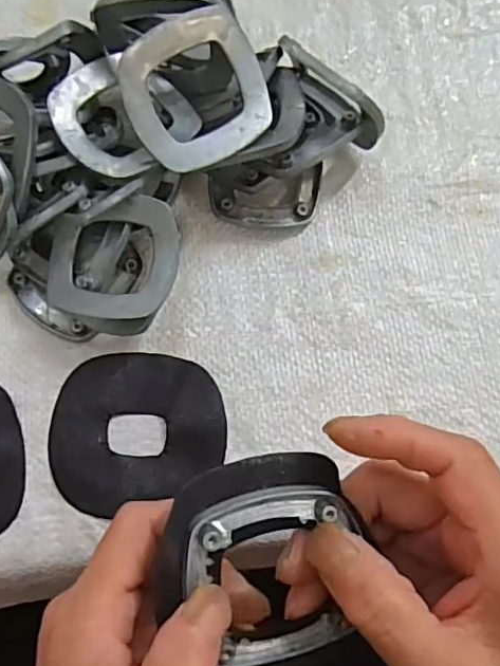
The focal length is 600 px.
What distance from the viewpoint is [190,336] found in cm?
29.5

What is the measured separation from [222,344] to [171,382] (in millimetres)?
31

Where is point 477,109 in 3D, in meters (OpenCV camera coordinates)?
(0.120, -0.119, 0.335)

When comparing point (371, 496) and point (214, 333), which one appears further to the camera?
point (214, 333)

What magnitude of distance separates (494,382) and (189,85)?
0.20 m

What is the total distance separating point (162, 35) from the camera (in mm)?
248

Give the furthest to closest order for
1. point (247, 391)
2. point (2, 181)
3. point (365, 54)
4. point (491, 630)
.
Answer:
point (365, 54) > point (247, 391) > point (2, 181) > point (491, 630)

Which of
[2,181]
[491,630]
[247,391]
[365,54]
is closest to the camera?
[491,630]

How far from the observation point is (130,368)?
28.8cm

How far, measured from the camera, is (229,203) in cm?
30.2

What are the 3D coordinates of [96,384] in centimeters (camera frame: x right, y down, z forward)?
(-7.4, 2.5, 28.4)

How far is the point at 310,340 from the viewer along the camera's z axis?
29.8cm

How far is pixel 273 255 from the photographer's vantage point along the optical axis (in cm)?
30.8

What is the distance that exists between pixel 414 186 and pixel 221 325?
0.12 metres

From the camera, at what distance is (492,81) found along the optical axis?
1.116ft

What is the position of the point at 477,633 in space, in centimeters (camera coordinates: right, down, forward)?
(6.6, 8.8, 17.7)

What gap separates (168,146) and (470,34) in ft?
0.64

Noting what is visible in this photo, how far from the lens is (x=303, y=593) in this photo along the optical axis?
204mm

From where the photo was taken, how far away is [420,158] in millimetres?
323

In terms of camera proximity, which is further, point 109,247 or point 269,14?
point 269,14

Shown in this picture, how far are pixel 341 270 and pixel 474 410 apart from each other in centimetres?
9.3
